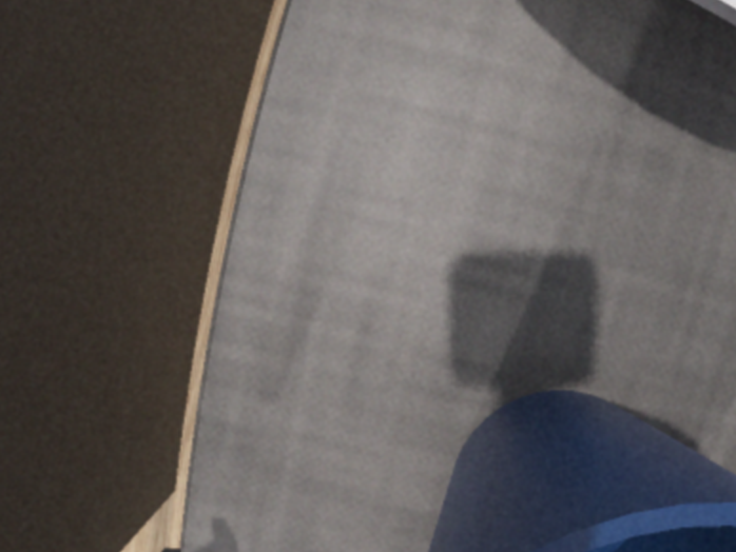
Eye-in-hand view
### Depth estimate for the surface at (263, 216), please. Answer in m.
0.159 metres

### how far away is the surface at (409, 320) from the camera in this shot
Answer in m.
0.157 metres

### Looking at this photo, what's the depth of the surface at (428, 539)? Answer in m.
0.162 metres

